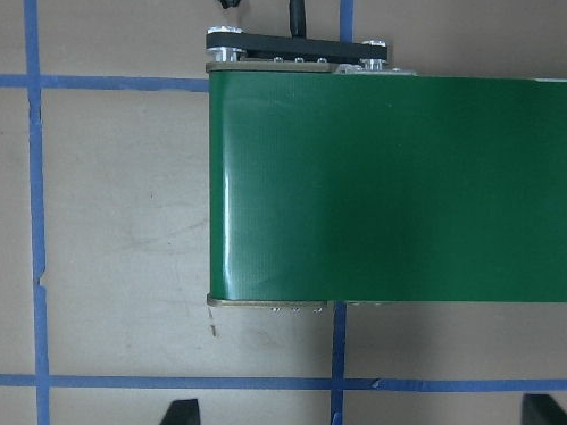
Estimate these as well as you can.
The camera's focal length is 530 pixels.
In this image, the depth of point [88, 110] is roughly 41.9cm.
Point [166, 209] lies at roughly 42.5cm from the camera.
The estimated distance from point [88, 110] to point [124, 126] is 3.0cm.
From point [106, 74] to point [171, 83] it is 5.0cm.
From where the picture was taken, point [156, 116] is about 41.7cm away.
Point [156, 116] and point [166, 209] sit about 7.3cm from each other.
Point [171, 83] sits 41.4cm from the camera.
